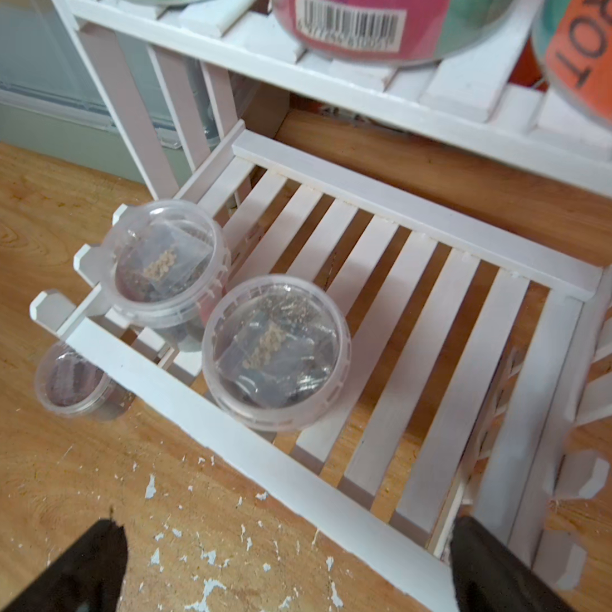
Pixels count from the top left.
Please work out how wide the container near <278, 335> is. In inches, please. 2.6in.
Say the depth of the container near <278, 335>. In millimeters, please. 178mm.
